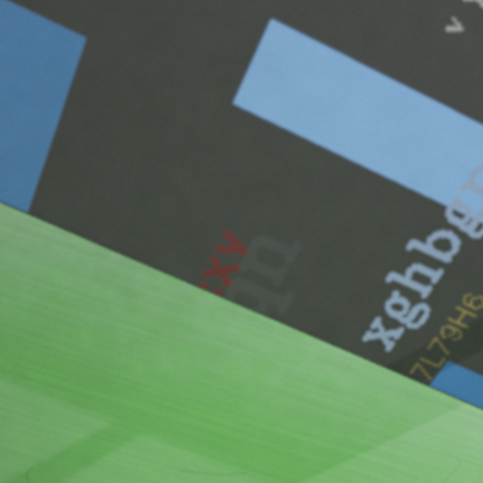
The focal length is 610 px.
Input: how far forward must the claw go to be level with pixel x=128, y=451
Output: ~1.3 inches
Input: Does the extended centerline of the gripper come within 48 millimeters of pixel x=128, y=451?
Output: no
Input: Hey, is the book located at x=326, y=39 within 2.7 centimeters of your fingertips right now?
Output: no
